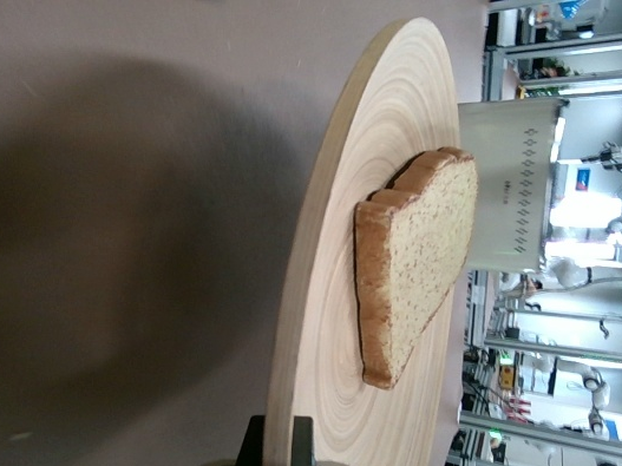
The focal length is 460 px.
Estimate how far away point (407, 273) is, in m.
0.24
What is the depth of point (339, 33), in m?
0.37
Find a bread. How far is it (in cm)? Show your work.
Pixel: (419, 266)
Endpoints: (396, 383), (420, 154)
Span in the image = √((420 − 396)² + (383 − 154)²) = 230 px
Real span ≈ 12.8 cm
Distance = focal length × real span / span in the image = 460 × 12.8 / 230 = 25.6 cm
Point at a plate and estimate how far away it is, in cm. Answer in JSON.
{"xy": [323, 354], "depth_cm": 20.3}
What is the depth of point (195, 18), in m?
0.22
